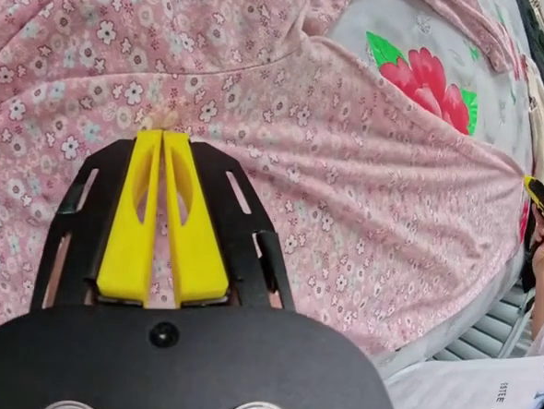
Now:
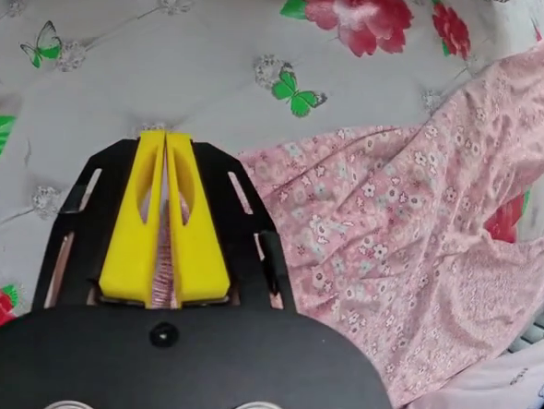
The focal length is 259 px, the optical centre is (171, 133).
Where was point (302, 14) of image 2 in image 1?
out of view
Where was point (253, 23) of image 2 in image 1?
out of view
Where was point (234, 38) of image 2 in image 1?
out of view
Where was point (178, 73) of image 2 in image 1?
out of view
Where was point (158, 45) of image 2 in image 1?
out of view
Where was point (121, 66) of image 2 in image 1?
out of view
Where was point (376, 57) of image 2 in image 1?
out of view
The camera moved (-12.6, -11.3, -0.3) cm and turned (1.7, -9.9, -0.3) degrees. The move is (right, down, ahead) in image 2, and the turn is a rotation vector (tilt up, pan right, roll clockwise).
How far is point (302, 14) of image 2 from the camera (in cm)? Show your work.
Match in image 1: out of view, so can't triangulate
Depth: about 20.5 cm
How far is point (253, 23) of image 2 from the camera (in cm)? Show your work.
Match in image 1: out of view, so can't triangulate
Depth: about 20.9 cm
